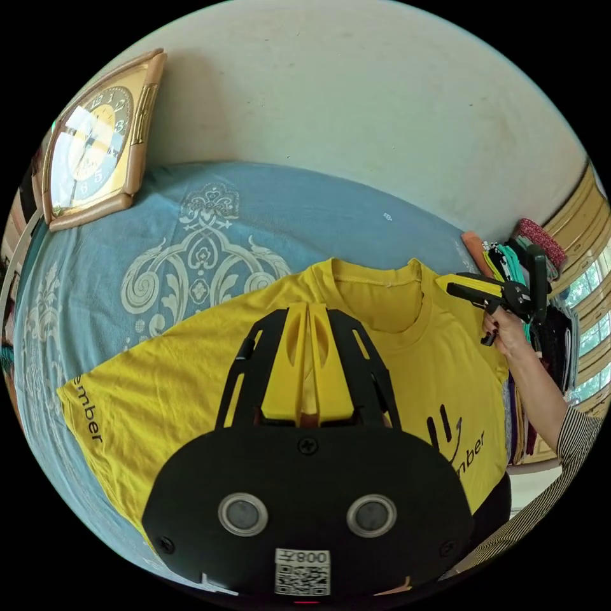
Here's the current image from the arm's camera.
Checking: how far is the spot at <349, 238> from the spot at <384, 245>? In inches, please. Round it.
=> My estimate is 3 in.
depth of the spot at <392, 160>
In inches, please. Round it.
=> Around 15 in.
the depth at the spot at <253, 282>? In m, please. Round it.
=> The depth is 0.24 m.
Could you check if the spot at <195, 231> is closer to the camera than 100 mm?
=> nope
